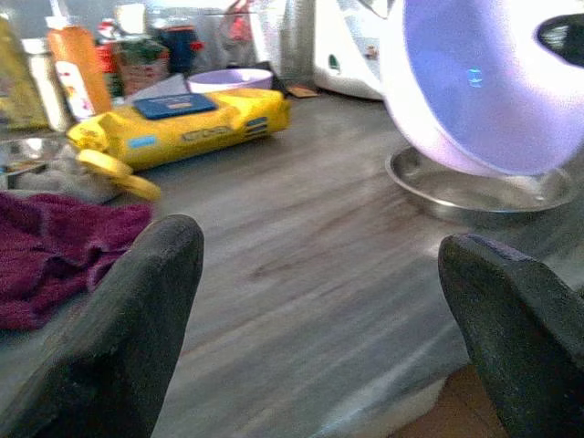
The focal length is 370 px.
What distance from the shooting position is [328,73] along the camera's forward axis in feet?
2.32

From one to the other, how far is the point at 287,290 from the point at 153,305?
190mm

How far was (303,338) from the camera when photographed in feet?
0.72

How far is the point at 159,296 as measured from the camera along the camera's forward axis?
7.1cm

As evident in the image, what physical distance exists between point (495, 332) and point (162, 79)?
0.63m

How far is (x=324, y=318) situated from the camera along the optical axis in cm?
23.3

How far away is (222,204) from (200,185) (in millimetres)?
55

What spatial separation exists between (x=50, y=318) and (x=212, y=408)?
5.36 inches

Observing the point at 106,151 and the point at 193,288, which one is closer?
the point at 193,288

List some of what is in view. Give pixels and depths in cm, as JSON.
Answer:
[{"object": "shallow metal dish", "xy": [484, 187], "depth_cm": 36.0}]

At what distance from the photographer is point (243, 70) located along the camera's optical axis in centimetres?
67.4

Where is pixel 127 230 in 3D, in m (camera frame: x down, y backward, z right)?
(0.006, -0.274, -0.126)

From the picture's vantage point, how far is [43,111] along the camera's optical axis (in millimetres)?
586

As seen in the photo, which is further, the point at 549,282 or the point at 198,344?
the point at 198,344

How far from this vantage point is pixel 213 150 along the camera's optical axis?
464 mm

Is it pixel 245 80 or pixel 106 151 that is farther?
pixel 245 80

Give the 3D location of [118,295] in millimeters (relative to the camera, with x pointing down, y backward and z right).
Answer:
(13, -64, -31)

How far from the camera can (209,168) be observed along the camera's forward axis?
436 mm
